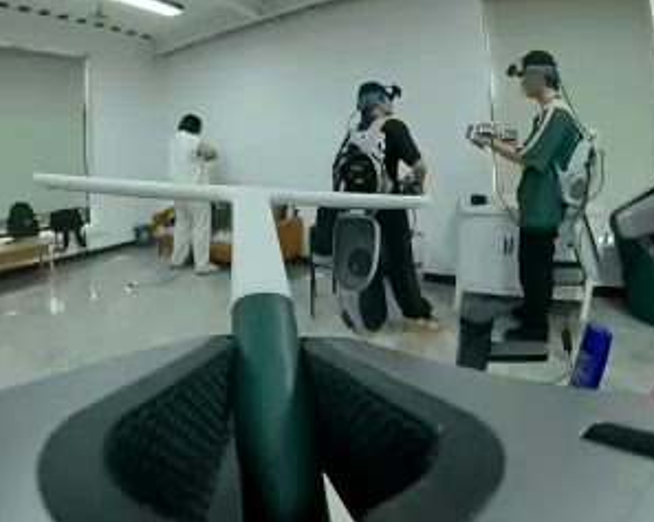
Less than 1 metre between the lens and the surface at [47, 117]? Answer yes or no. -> no
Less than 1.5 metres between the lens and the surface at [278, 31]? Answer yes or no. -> no
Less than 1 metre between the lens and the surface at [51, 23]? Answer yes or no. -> no
